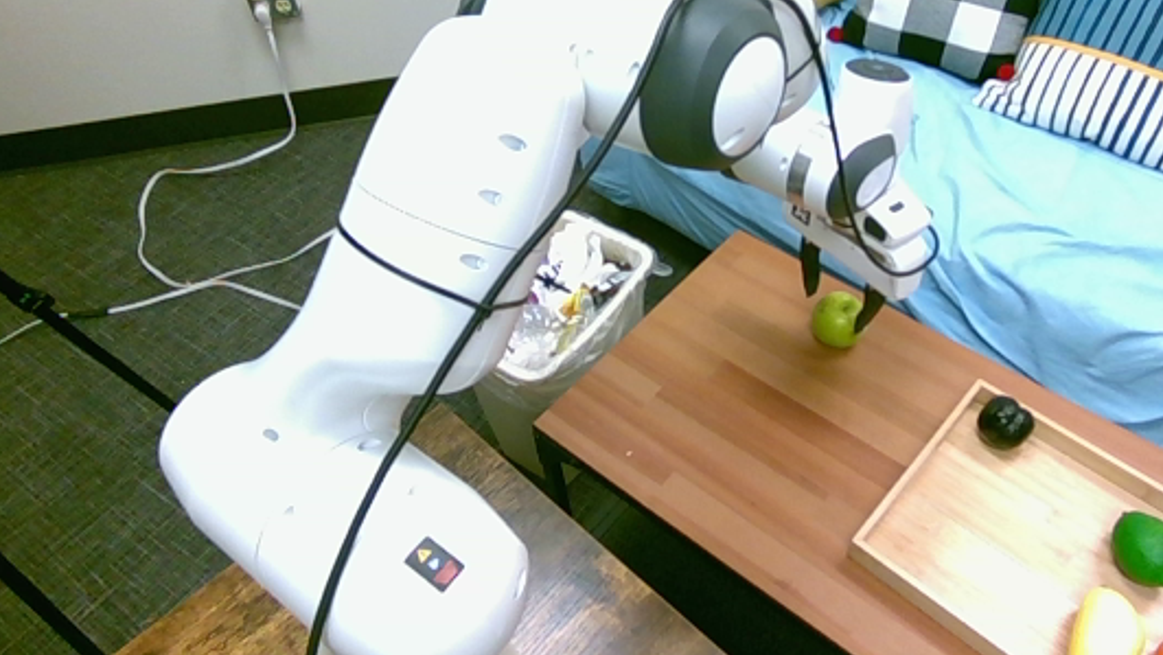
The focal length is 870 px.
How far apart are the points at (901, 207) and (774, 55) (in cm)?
51.2
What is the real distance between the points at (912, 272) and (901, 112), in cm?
18.5
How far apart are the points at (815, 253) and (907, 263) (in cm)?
15.5
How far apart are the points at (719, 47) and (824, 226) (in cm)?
60.3
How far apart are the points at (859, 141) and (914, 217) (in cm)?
14.9
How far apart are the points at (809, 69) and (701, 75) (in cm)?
19.2
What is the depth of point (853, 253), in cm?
102.0
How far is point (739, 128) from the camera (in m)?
0.49
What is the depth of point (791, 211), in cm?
109.0
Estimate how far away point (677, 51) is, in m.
0.47
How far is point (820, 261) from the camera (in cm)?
111.0
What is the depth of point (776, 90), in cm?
49.2
